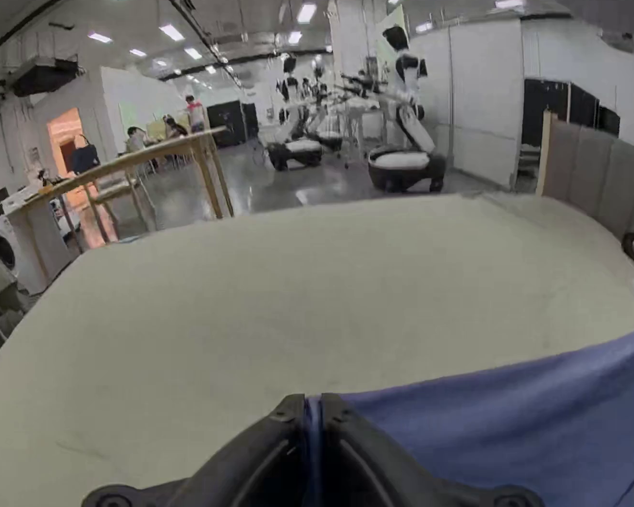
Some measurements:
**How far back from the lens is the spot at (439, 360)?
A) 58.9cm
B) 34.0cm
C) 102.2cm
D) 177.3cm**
B

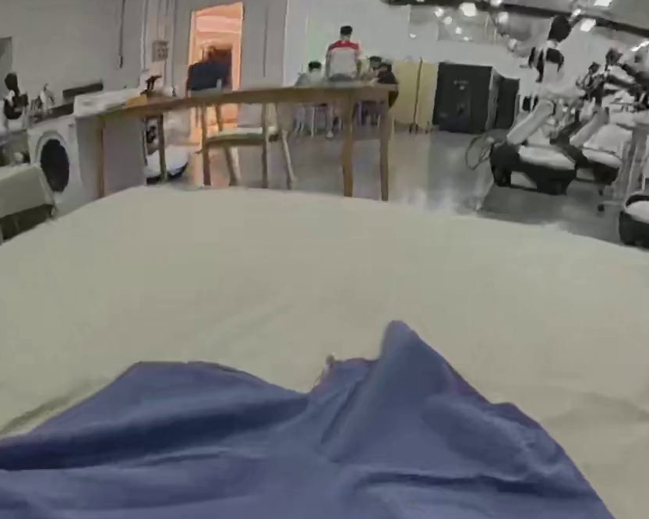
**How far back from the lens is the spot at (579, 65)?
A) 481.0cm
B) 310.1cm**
B

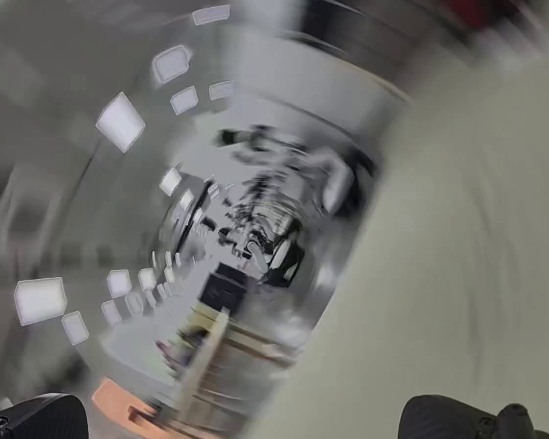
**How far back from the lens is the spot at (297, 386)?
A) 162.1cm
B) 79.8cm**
B

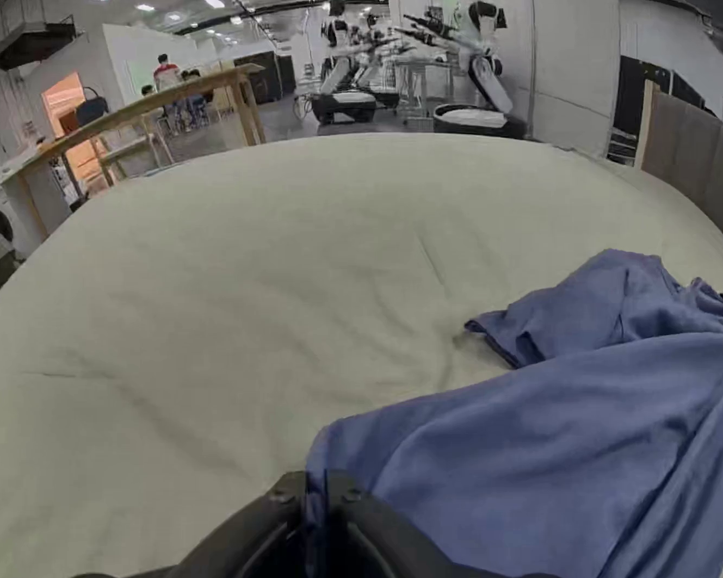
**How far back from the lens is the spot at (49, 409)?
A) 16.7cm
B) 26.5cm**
A

